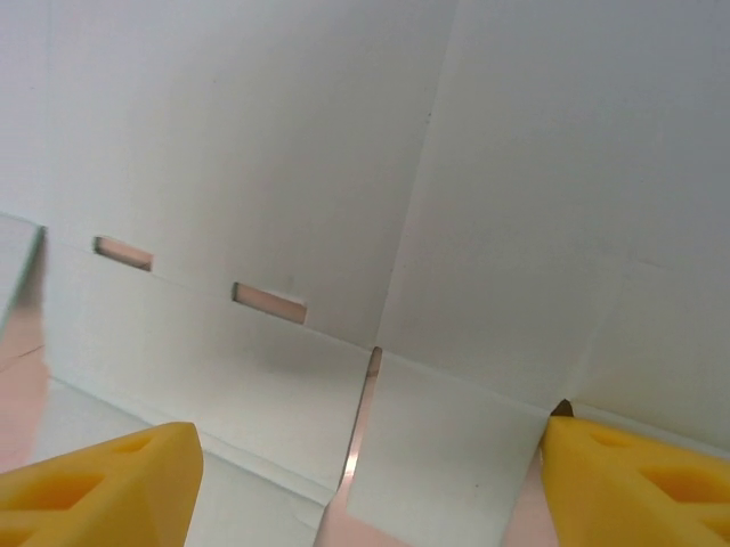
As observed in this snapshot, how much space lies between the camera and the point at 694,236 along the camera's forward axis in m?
0.078

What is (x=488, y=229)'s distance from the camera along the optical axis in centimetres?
8.9

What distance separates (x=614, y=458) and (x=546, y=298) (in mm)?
30

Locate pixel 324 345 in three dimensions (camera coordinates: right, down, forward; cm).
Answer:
(-0.8, 1.7, 10.6)

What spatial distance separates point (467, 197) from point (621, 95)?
0.104ft

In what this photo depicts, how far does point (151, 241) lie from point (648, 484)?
0.117m

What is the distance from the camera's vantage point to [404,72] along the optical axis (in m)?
0.090

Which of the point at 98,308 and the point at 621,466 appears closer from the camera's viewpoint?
the point at 621,466

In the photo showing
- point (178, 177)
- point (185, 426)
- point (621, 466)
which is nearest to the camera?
point (621, 466)

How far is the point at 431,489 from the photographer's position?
4.06 inches

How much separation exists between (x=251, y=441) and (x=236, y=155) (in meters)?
0.073

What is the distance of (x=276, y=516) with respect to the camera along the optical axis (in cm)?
12.0

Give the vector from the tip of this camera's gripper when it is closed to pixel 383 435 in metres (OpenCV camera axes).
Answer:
(0.004, 0.003, 0.012)

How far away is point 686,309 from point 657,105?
0.120 ft

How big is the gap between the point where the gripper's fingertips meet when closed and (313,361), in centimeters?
2.4

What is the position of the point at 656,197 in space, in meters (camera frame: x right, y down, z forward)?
(0.053, -0.014, 0.079)

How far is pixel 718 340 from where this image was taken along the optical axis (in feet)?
0.262

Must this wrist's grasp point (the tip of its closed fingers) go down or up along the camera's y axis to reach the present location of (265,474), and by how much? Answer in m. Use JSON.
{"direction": "down", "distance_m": 0.018}

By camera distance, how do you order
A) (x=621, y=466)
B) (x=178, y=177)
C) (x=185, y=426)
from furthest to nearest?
(x=178, y=177), (x=185, y=426), (x=621, y=466)

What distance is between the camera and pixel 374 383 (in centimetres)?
10.3

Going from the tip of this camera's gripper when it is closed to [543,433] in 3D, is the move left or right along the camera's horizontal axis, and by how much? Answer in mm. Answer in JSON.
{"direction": "right", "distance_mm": 36}

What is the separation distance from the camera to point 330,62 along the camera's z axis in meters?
0.094

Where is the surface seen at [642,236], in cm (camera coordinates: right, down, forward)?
(5.1, -0.7, 8.1)

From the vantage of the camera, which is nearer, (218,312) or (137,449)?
(137,449)

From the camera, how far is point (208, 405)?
12.1 cm
